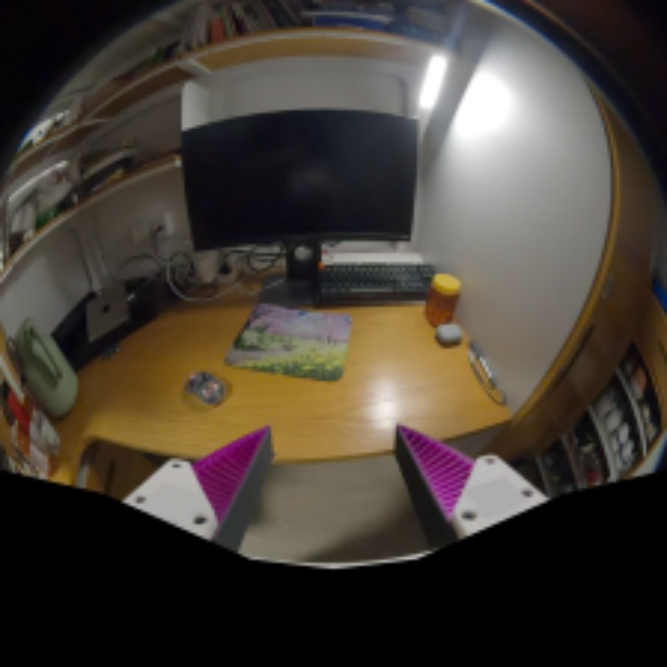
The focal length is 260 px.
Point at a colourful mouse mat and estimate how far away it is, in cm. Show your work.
Pixel: (293, 343)
Edges: (238, 335), (348, 349)
Size in the image = √((348 − 238)² + (349 − 335)²) = 111 px
Physical size ≈ 26.7 cm
Depth = focal length × physical size / size in the image = 260 × 26.7 / 111 = 62.5 cm
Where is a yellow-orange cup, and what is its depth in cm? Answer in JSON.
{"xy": [445, 296], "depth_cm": 60.1}
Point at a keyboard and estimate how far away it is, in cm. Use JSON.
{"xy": [373, 284], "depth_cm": 70.2}
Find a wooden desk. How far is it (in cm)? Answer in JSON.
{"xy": [358, 409], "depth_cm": 47.0}
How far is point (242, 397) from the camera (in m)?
0.481
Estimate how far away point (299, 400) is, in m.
0.484
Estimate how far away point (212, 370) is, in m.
0.527
